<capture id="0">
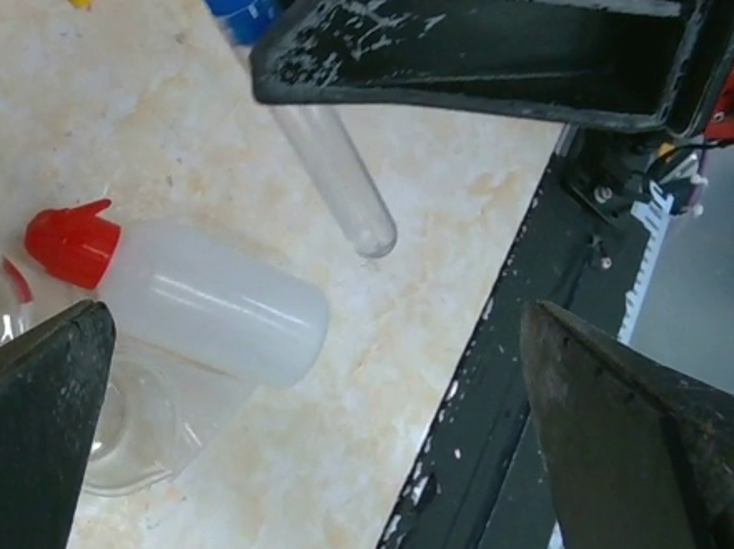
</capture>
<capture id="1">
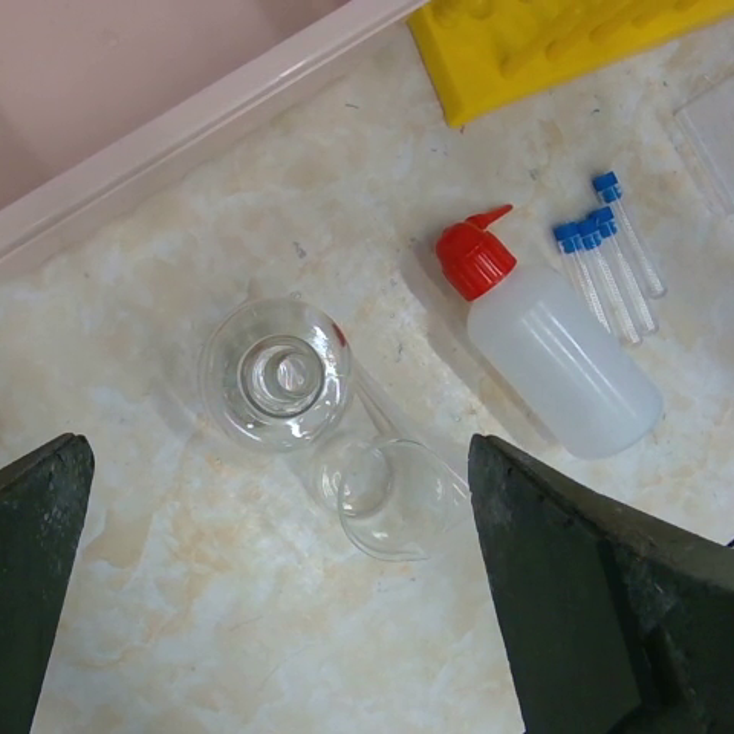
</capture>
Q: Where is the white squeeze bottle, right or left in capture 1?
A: right
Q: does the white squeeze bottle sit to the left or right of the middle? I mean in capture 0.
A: left
